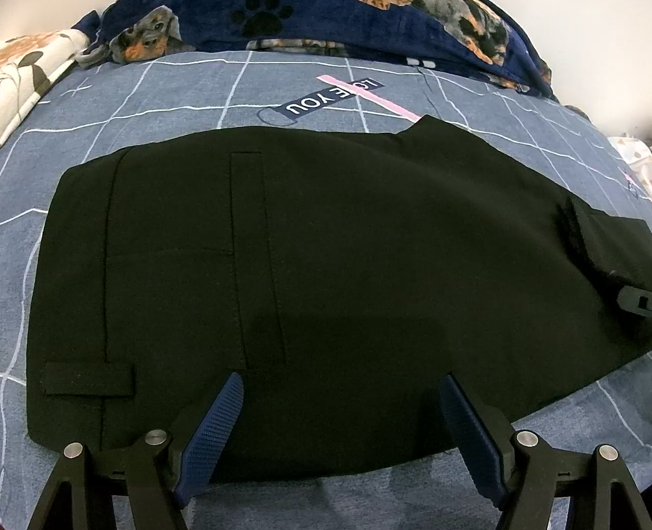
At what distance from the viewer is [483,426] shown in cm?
7.3

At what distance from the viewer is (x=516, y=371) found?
0.14 metres

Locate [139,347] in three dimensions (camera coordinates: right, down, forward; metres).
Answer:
(-0.078, 0.032, 0.110)

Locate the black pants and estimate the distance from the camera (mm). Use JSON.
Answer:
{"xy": [339, 251], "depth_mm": 150}

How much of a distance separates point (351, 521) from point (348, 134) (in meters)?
0.24

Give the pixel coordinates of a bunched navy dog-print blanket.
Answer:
(339,1)

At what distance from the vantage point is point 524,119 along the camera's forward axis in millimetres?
367

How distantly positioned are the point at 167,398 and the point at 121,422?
0.02 m

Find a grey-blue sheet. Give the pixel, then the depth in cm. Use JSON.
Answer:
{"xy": [176, 98], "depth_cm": 25.8}

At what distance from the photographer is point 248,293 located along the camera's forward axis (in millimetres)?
132

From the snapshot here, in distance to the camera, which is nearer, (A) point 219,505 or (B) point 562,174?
(A) point 219,505

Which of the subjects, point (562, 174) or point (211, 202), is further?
point (562, 174)

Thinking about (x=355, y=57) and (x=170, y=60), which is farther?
(x=355, y=57)

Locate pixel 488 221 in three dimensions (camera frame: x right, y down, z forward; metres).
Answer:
(0.105, -0.030, 0.183)

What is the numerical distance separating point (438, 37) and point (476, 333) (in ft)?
1.43

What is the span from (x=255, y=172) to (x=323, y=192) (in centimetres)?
3.8

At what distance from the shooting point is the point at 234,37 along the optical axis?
0.32 m

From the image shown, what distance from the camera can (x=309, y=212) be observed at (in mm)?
157

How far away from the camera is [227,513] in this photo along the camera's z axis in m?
0.09

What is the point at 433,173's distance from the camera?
19.8 centimetres
